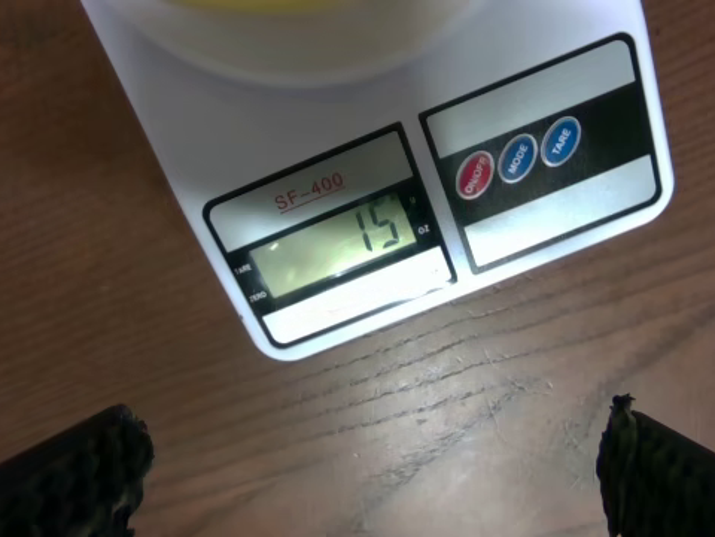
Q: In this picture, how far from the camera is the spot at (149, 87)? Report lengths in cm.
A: About 14.4 cm.
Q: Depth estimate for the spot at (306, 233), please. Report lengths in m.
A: Somewhere near 0.157 m.
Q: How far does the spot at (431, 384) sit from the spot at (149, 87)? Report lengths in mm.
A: About 140 mm, straight-line.
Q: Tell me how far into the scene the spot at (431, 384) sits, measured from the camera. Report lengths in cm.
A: The depth is 18.8 cm.
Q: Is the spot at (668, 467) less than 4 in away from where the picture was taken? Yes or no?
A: yes
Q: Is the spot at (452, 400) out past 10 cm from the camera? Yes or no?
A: yes
